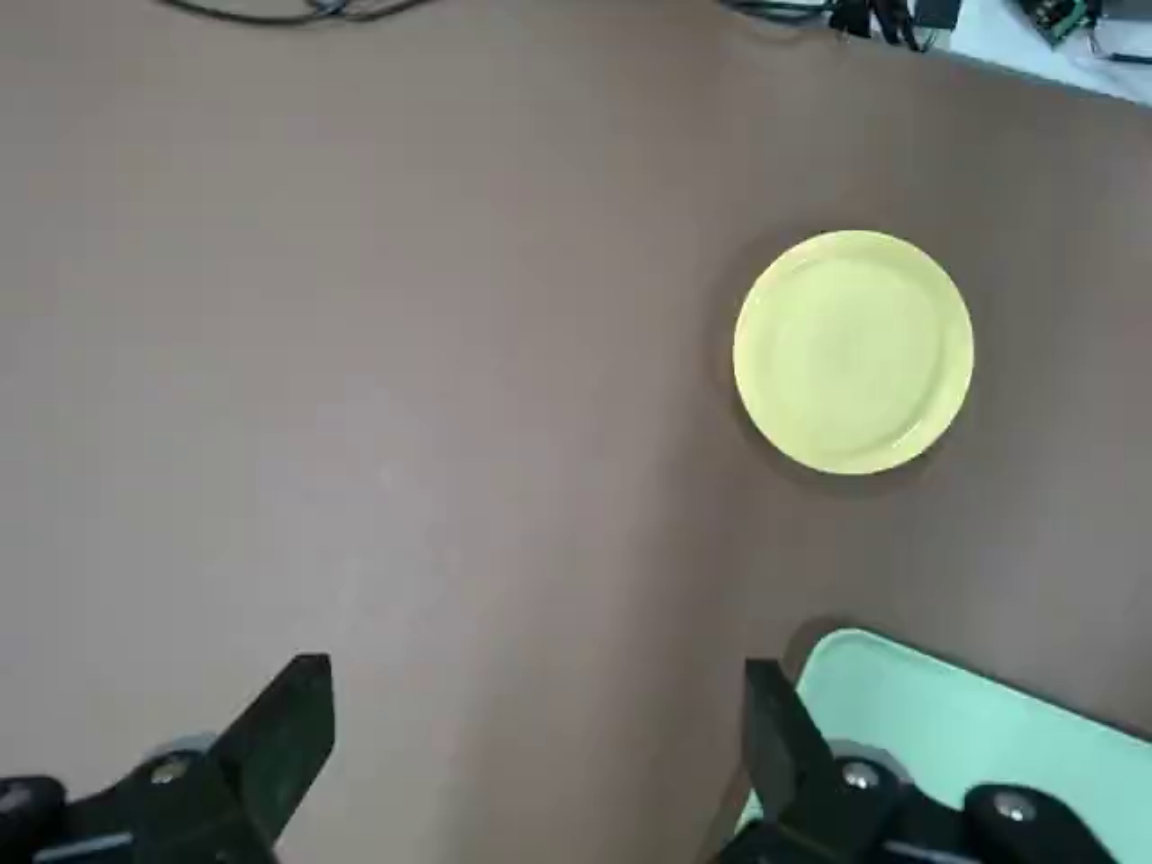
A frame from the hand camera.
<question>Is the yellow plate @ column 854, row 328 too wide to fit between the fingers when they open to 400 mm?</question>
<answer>no</answer>
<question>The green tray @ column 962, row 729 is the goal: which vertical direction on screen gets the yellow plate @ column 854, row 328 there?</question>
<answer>down</answer>
